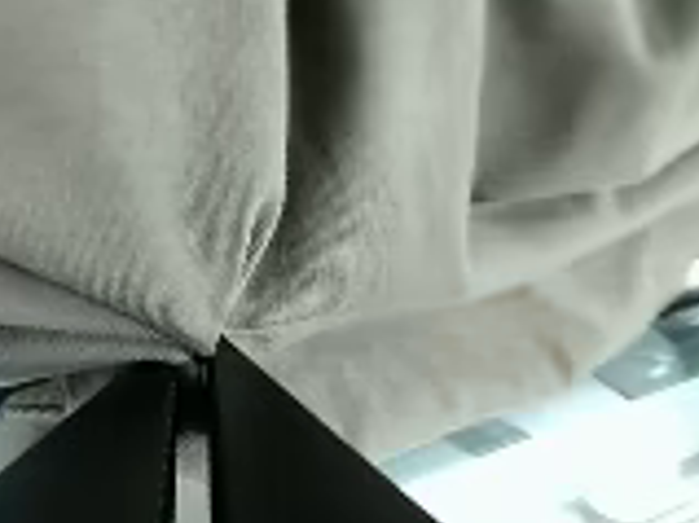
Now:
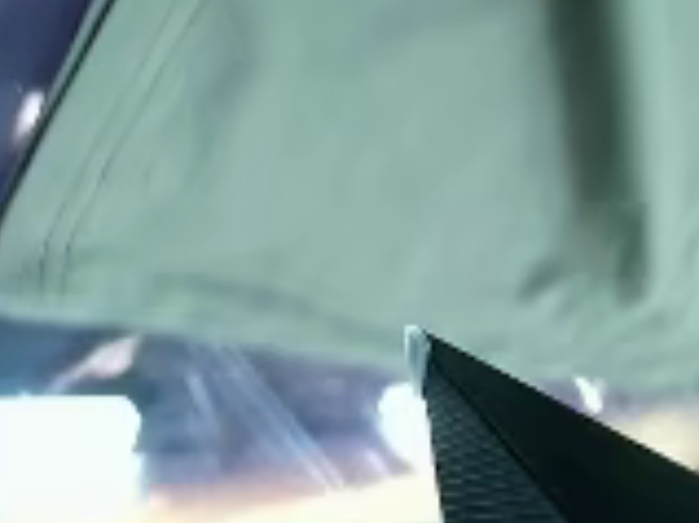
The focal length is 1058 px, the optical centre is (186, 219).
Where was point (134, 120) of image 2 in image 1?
out of view
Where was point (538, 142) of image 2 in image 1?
out of view
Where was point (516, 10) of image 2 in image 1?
out of view
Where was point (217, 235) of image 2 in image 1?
out of view
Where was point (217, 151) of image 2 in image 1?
out of view
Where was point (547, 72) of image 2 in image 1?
out of view
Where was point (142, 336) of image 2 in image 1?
out of view
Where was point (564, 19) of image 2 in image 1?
out of view
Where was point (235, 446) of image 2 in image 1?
out of view
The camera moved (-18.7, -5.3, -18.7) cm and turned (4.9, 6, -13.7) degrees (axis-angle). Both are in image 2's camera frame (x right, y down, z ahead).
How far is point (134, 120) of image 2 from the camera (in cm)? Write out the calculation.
In image 1: out of view, so can't triangulate
Depth by eye ≈ 27.0 cm
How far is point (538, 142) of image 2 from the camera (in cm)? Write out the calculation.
In image 1: out of view, so can't triangulate
Depth by eye ≈ 33.5 cm
